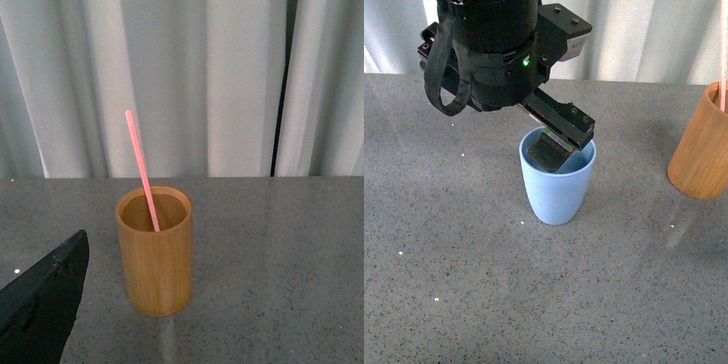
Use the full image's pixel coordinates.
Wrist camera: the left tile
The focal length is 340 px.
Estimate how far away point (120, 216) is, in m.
0.354
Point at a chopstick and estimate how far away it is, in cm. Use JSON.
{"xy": [140, 168], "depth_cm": 37.9}
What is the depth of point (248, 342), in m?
0.361
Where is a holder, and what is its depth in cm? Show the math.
Position in the image: (155, 270)
Endpoints: (121, 252), (192, 252)
Size in the image = 192 − 121 = 71 px
True size ≈ 7.6 cm
Distance = focal length × true size ÷ size in the image = 340 × 7.6 ÷ 71 = 36.4 cm
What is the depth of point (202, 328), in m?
0.375
